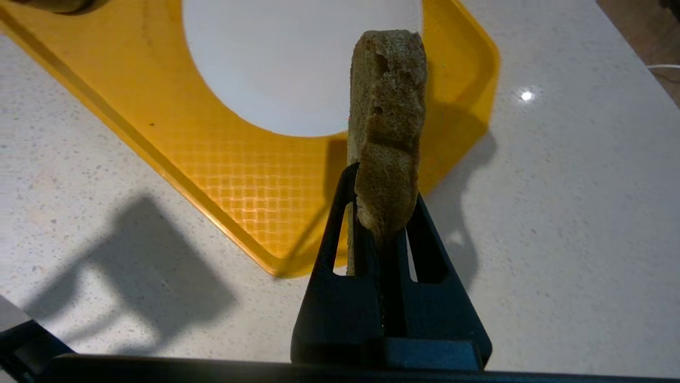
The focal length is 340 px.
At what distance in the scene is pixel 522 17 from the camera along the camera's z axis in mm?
331

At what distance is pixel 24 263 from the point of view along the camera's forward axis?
1.009 ft

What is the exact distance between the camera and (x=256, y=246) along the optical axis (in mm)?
323

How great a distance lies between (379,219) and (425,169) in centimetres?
24.1

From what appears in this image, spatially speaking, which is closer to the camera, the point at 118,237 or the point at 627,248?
the point at 118,237

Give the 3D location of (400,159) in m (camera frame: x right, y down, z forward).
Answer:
(0.015, -0.008, 0.088)

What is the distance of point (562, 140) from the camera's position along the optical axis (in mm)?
350

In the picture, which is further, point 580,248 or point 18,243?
point 580,248

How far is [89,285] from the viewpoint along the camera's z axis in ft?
1.035

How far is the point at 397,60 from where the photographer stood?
0.087 metres

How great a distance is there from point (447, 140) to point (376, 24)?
122mm

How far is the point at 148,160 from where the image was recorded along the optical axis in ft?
0.981

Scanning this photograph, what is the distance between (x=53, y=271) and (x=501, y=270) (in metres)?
0.431

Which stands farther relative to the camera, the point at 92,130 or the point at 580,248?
the point at 580,248

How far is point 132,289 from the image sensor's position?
32.0 cm

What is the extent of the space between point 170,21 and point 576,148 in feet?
1.332

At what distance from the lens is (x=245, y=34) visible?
29.7 centimetres

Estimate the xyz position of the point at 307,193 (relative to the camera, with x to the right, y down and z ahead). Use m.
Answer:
(-0.033, 0.002, 0.327)

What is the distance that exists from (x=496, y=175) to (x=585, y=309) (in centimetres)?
18.4

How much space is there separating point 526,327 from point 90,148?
46.4 centimetres

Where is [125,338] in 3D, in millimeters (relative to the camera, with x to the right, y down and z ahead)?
(-206, 139, 324)
